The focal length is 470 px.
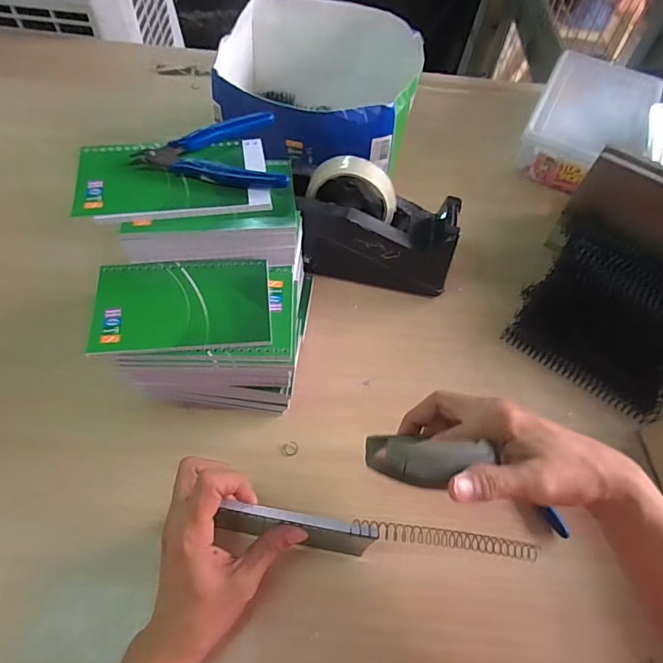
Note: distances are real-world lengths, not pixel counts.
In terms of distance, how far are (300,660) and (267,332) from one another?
0.243m

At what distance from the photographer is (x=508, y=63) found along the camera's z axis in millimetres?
1760

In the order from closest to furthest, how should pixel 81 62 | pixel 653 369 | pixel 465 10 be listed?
pixel 653 369 < pixel 81 62 < pixel 465 10

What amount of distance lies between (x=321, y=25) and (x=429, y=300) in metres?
0.388

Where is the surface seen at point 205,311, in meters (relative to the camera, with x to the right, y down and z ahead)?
(-0.096, -0.015, 0.355)

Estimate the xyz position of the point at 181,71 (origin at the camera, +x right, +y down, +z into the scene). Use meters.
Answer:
(-0.232, -0.401, 0.729)

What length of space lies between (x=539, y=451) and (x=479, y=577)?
0.534 ft

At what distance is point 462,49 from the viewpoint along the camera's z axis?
7.515 ft

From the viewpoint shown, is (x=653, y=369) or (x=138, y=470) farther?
(x=653, y=369)

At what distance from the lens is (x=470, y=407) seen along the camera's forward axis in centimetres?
32.3

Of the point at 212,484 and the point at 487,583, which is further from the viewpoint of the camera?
the point at 487,583

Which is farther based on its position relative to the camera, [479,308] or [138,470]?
[479,308]

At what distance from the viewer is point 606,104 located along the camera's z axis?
0.705m

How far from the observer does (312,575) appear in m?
0.368

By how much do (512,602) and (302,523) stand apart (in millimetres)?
193

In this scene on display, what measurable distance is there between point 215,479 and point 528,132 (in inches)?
23.00

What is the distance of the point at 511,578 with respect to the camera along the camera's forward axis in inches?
15.17

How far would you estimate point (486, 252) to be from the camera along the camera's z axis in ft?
1.902

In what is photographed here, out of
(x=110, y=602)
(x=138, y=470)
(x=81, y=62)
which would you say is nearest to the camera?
(x=110, y=602)

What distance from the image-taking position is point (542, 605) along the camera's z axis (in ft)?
1.236

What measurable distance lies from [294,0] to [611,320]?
52.7 centimetres

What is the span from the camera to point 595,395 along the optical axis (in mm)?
478

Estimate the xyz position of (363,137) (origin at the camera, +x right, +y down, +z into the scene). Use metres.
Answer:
(0.034, -0.206, 0.506)
